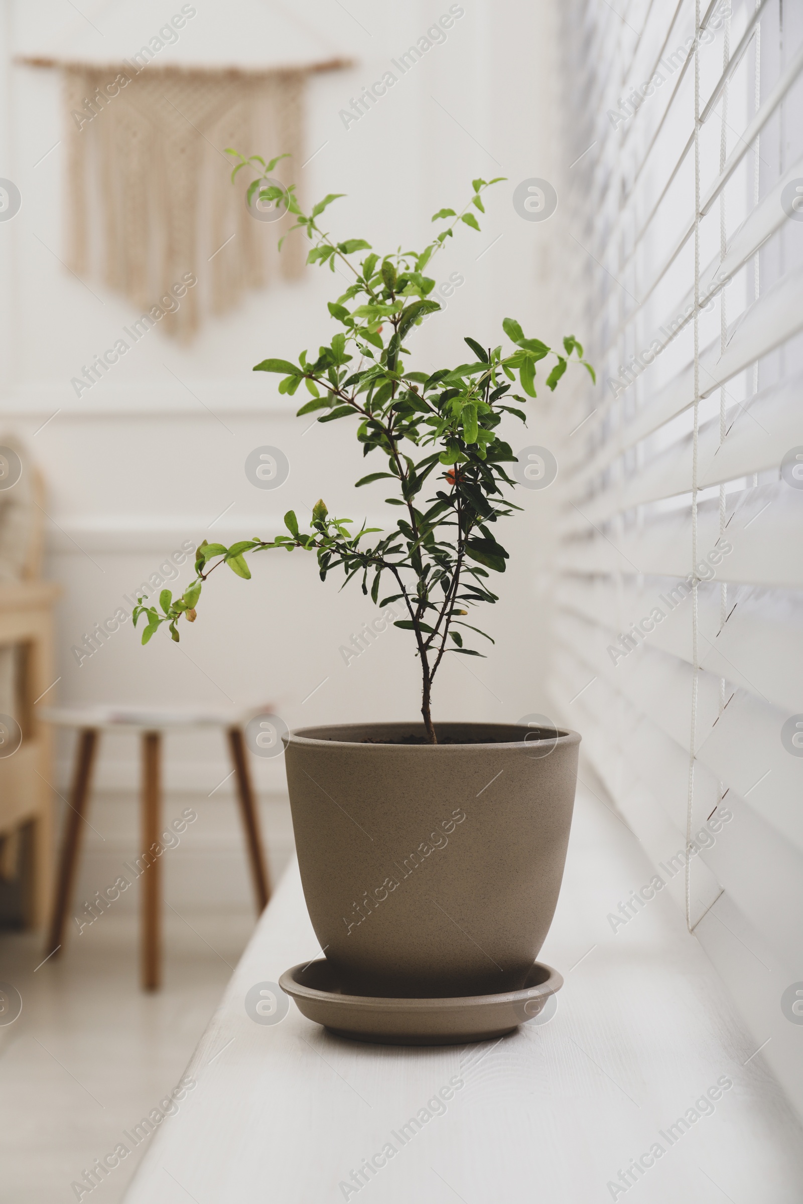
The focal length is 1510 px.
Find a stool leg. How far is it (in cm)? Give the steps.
Position in the image: (153, 862)
Endpoints: (151, 732), (151, 990)
Span in pixels = 990 - 732 = 258 px
Real span ≈ 40.0 cm
Depth = focal length · real span / span in pixels = 1510 · 40.0 / 258 = 234.1 cm
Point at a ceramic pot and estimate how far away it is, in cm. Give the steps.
Position in the image: (431, 852)
Endpoints: (287, 757), (549, 924)
Span in pixels = √((549 - 287)² + (924 - 757)²) = 311 px
Real span ≈ 17.9 cm
Depth = focal length · real span / span in pixels = 1510 · 17.9 / 311 = 86.9 cm
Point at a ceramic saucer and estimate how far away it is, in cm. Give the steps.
Position in the image: (414, 1013)
Endpoints: (282, 989), (542, 1010)
Span in pixels = √((542 - 282)² + (1010 - 989)²) = 261 px
Real span ≈ 14.9 cm
Depth = focal length · real span / span in pixels = 1510 · 14.9 / 261 = 86.2 cm
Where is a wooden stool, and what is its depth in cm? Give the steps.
Position in the image: (151, 813)
Endpoints: (143, 989), (151, 712)
Span in pixels = √((151 - 143)² + (989 - 712)²) = 277 px
Real span ≈ 44.1 cm
Depth = focal length · real span / span in pixels = 1510 · 44.1 / 277 = 240.4 cm
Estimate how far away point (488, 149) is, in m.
2.58
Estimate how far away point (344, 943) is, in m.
0.89
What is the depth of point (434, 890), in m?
0.86
